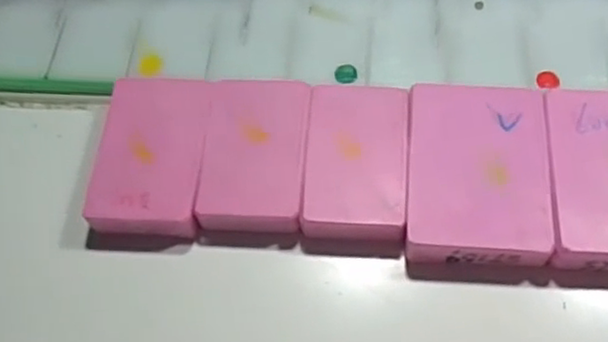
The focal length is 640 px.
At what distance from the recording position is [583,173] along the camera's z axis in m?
0.257

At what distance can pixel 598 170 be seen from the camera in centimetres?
25.7

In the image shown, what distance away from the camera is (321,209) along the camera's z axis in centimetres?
26.3

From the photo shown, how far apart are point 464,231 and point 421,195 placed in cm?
2.3

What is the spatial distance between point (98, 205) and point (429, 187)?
136 millimetres

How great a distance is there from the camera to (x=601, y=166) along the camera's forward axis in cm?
25.8

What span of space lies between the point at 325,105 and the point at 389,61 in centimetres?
4.6

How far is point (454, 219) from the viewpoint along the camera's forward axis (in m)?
0.254

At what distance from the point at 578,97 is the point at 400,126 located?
0.263ft

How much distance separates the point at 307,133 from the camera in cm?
27.9

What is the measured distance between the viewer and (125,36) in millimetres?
325

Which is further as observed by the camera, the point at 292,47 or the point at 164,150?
the point at 292,47

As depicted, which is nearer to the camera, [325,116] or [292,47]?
[325,116]

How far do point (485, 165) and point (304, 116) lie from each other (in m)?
0.081

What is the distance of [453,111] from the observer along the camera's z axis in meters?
0.276

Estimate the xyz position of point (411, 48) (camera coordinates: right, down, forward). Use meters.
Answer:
(0.053, -0.060, 0.310)

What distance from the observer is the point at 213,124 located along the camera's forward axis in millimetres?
283

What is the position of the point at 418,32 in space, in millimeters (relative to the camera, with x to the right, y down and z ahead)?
(58, -69, 314)

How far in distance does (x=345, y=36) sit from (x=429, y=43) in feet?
0.136

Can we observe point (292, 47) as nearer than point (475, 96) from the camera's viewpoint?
No

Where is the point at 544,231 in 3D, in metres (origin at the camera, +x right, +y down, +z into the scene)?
(0.096, 0.024, 0.248)
